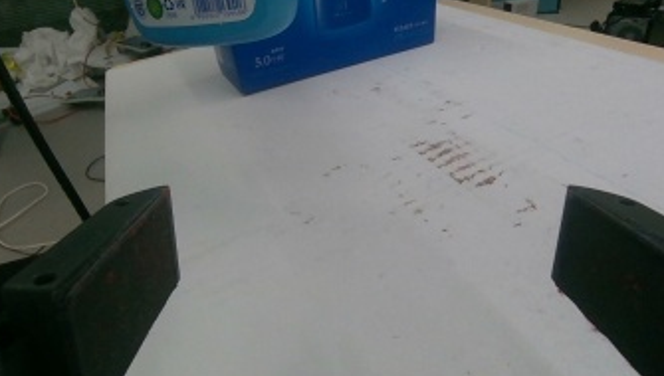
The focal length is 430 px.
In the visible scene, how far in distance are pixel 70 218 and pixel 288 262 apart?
1.598 m

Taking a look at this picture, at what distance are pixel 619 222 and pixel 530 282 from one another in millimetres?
145

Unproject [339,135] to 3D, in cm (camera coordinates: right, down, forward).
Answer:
(0.6, -4.4, 36.0)

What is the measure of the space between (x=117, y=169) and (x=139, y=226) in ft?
1.068

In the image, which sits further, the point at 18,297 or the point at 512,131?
the point at 512,131

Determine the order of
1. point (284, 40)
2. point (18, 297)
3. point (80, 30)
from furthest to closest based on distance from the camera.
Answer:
point (80, 30)
point (284, 40)
point (18, 297)

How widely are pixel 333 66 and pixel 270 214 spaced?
24.7cm

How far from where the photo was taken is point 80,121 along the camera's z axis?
90.26 inches

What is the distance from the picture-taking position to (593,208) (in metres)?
0.087

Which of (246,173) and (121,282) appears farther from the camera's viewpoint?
(246,173)

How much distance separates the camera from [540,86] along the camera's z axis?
39.0 cm

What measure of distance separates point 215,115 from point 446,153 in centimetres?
23.5

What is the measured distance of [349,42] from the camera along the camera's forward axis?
0.469m

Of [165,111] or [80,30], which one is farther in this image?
[80,30]

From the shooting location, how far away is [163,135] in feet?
1.340

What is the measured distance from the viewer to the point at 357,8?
0.454m

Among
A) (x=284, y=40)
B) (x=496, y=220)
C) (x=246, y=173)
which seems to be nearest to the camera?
(x=496, y=220)

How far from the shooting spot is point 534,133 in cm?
32.5

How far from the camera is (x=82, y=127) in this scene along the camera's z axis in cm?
221.9

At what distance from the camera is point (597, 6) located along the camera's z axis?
2.295m

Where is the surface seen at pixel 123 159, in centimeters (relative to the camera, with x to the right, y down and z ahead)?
(-18.5, -2.6, 37.9)

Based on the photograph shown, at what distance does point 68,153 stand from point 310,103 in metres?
1.997

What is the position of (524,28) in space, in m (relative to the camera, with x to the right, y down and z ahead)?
(0.236, -0.197, 0.528)
